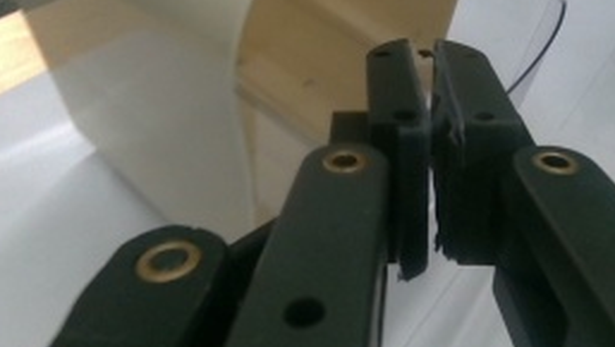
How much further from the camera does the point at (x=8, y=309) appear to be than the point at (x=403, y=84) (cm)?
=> The point at (x=8, y=309) sits 18.0 cm further back.
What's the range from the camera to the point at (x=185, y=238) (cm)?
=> Somewhere near 7.1 cm.
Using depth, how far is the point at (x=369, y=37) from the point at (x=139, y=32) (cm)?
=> I get 13.1 cm.
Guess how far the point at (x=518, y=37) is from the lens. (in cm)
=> Estimated at 21.0 cm.
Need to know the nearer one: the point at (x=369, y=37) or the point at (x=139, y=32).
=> Looks like the point at (x=139, y=32).
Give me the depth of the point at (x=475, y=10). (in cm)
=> I'd estimate 22.0 cm.
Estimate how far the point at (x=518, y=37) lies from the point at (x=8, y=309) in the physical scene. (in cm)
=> Somewhere around 27.4 cm.
